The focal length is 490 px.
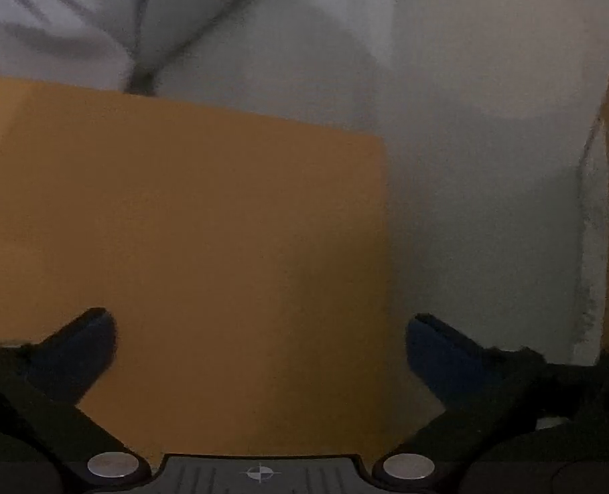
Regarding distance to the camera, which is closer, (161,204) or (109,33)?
(161,204)

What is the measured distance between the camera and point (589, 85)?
0.667 feet

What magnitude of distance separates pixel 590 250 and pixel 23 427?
0.685ft

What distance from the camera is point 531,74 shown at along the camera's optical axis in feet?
0.701

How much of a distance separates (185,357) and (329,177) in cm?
8.2

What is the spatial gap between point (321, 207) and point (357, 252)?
0.069 feet

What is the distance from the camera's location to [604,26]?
0.671ft

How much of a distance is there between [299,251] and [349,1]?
0.158 meters

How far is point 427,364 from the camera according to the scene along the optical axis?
0.125 metres

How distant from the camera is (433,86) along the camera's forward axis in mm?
229

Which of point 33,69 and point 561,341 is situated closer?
point 561,341

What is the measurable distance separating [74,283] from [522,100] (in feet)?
0.664

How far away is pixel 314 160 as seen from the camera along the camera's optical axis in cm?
18.3

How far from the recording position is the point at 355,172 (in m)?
0.189

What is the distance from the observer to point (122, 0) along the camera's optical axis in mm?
243

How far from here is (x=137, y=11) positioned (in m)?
0.250

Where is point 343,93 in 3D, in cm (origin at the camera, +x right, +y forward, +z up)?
(2.0, 24.2, 7.6)

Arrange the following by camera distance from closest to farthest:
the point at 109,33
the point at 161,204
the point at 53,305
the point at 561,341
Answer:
the point at 53,305
the point at 161,204
the point at 561,341
the point at 109,33

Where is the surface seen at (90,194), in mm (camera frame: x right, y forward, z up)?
(-67, 149, 16)

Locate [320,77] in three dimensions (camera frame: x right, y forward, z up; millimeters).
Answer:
(9, 248, 86)

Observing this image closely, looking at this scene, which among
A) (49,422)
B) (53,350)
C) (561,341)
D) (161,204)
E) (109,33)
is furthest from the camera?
(109,33)

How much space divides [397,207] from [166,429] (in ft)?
0.449

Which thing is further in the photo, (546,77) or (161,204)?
(546,77)
